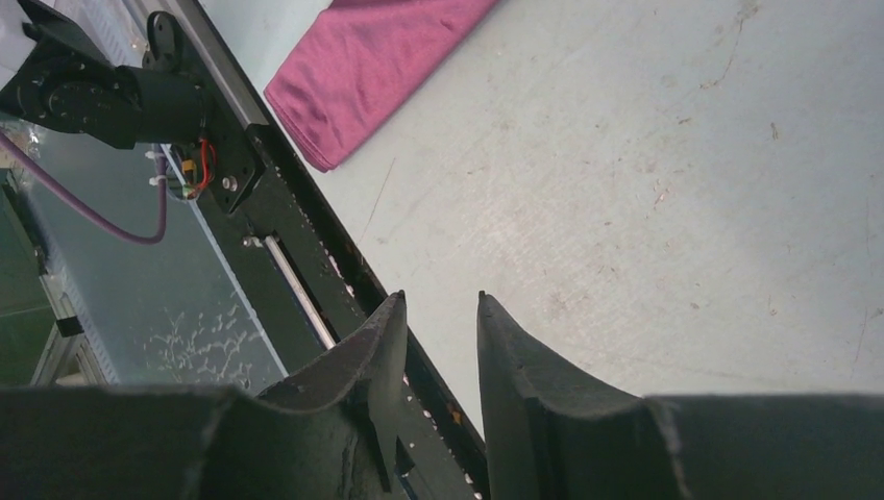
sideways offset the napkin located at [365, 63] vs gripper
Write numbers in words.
left five centimetres
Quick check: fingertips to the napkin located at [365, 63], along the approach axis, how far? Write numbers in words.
twenty centimetres
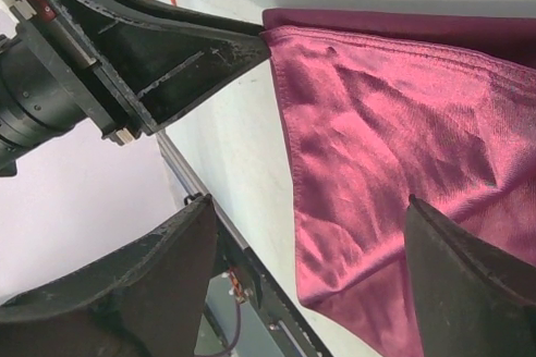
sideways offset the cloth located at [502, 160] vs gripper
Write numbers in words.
right seven centimetres
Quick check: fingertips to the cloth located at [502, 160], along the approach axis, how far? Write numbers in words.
two centimetres
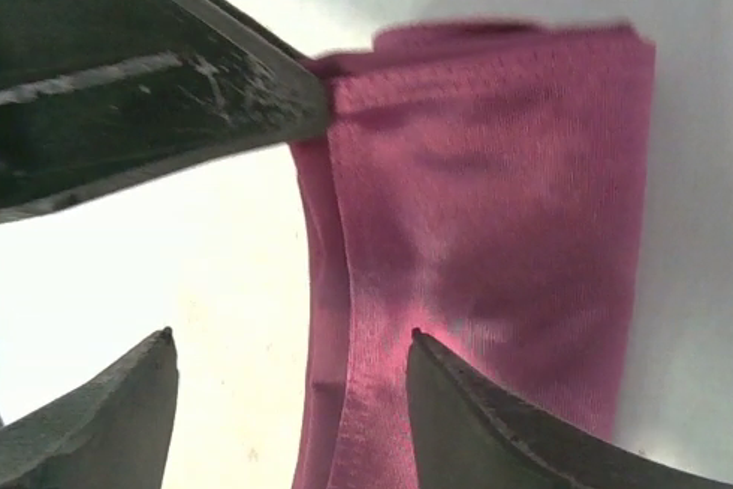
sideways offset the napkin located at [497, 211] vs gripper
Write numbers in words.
right five centimetres
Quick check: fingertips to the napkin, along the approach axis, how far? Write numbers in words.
two centimetres
